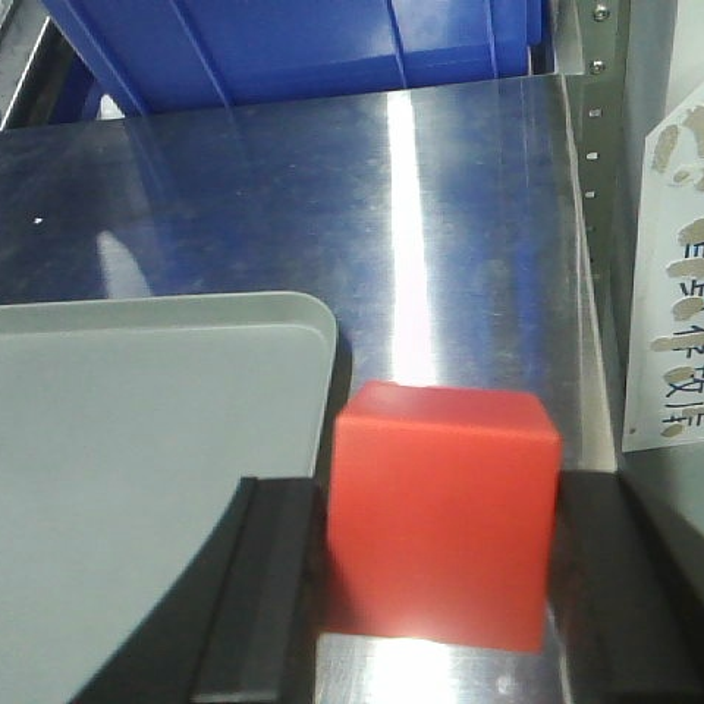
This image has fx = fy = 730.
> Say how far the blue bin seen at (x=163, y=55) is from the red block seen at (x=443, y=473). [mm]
Best guess: 509 mm.
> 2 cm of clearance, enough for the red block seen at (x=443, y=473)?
no
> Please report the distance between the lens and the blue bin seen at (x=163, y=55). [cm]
Maybe 52.1 cm.
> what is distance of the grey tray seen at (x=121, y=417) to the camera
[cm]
The depth is 36.1 cm.
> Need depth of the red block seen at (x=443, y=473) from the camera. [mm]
That's 102 mm.
